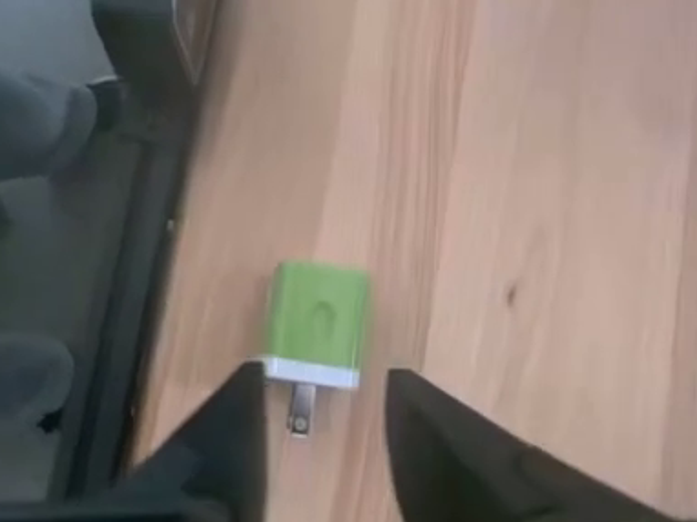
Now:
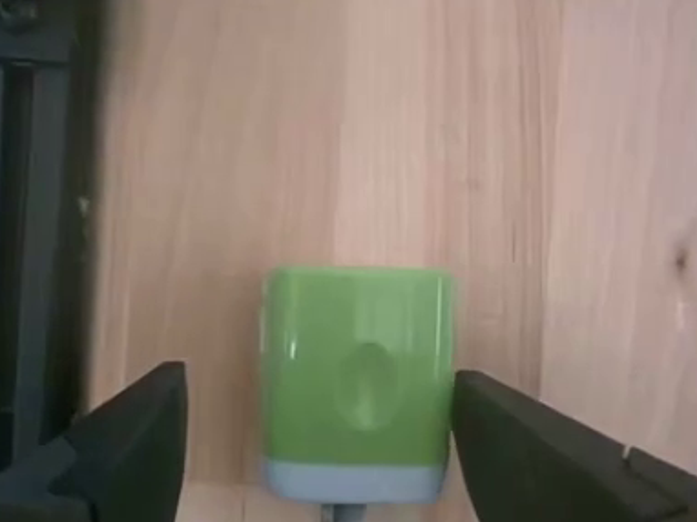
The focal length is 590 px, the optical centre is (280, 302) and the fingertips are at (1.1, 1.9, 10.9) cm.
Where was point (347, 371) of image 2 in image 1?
[311, 314]
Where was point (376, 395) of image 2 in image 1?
[325, 327]
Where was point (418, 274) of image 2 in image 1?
[354, 272]
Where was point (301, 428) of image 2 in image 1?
[283, 339]
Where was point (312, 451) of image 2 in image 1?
[289, 351]
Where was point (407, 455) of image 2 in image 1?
[340, 361]
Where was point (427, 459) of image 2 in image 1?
[351, 364]
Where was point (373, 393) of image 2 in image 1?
[323, 326]
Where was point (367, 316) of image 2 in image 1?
[326, 288]
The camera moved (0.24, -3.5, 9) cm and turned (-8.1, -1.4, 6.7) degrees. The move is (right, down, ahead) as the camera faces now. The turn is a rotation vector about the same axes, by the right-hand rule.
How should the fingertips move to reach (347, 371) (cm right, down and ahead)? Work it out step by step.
Same point in image 1: (311, 314)
Lens distortion: small
With the camera's turn undone = (311, 314) rotated by (8.1, 1.4, -6.7) degrees = (322, 226)
Shift in y = 226 - 371 = -145 px
Pixels from centre = 226 - 302 = -76 px
Depth = (focal length · move down - pixels from centre · move ahead) / shift = (590 · (-3.5) - (-76) · 9) / (-145) = (-2065 - (-684)) / (-145) = -1381 / (-145) = 9.5 cm
Right of the camera = (x - centre x) · depth / focal length = (347 - 280) · 9.5 / 590 = 1.1 cm
Down from the camera = (y - centre y) · depth / focal length = (371 - 302) · 9.5 / 590 = 1.1 cm
From the fingertips = (right, down, depth) - fingertips = (1.1, 1.1, 9.5) - (1.1, 1.9, 10.9) = (0.0, -0.8, -1.4) cm
Would the fingertips close on that exact spot? maybe
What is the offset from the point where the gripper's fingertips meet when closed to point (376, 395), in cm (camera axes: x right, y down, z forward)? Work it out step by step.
Same point in image 1: (325, 327)
Lens distortion: small
With the camera's turn undone = (325, 327) rotated by (8.1, 1.4, -6.7) degrees = (337, 237)
Shift in y = 237 - 395 = -158 px
Pixels from centre = 237 - 302 = -65 px
Depth = (focal length · move down - pixels from centre · move ahead) / shift = (590 · (-3.5) - (-65) · 9) / (-158) = (-2065 - (-585)) / (-158) = -1480 / (-158) = 9.4 cm
Right of the camera = (x - centre x) · depth / focal length = (376 - 280) · 9.4 / 590 = 1.5 cm
Down from the camera = (y - centre y) · depth / focal length = (395 - 302) · 9.4 / 590 = 1.5 cm
From the fingertips = (right, down, depth) - fingertips = (1.5, 1.5, 9.4) - (1.1, 1.9, 10.9) = (0.4, -0.4, -1.5) cm
Would the fingertips close on that exact spot? yes
